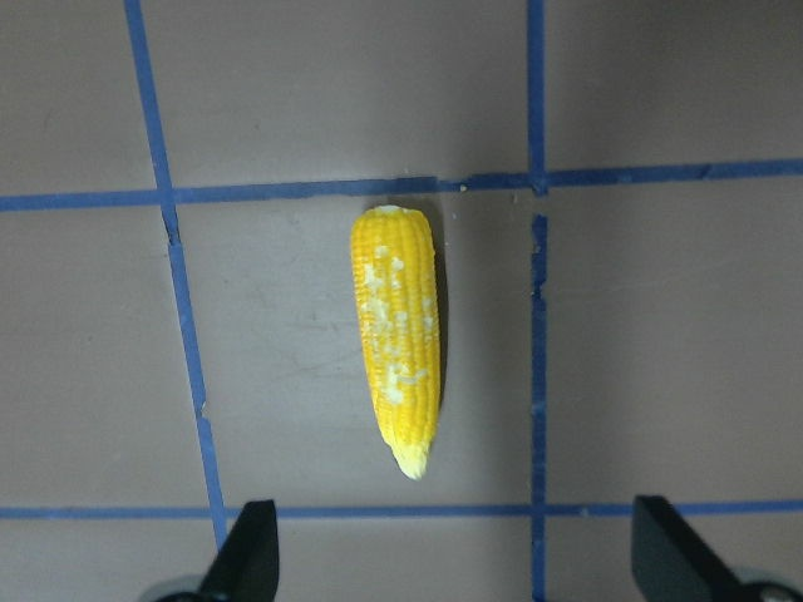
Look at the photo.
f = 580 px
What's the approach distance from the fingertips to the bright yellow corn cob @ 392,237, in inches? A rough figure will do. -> 7 inches
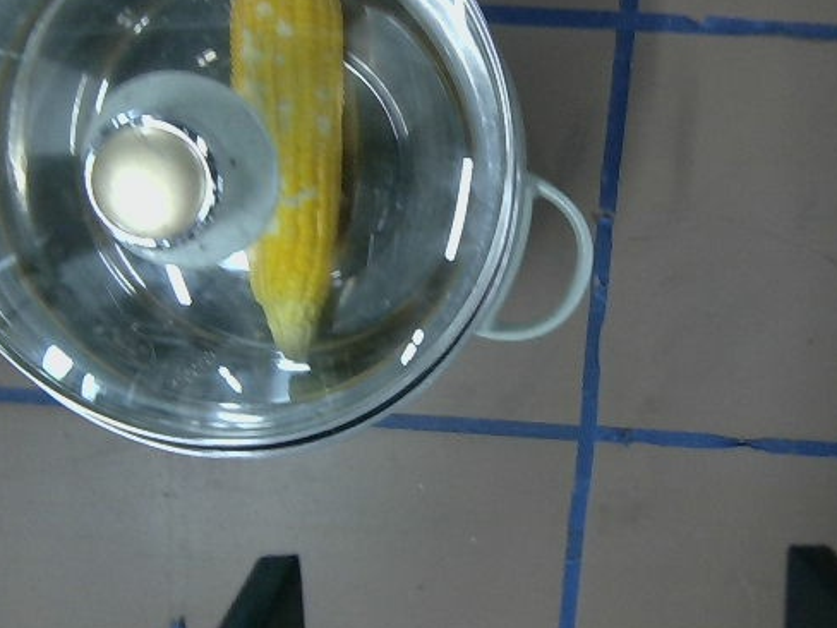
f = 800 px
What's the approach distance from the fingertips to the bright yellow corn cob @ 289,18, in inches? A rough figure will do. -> 8 inches
